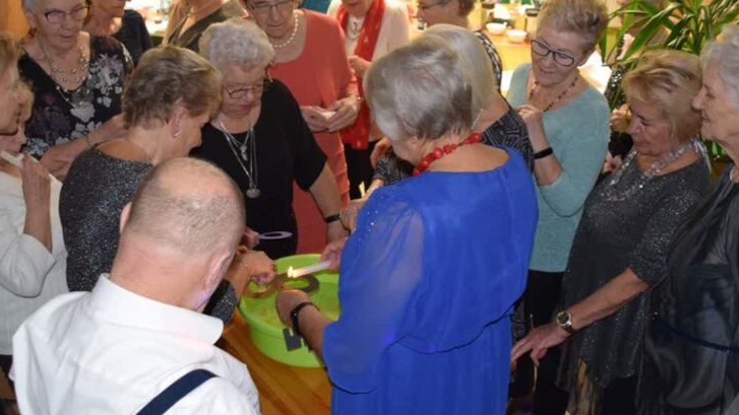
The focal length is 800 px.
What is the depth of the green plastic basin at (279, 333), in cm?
220.1
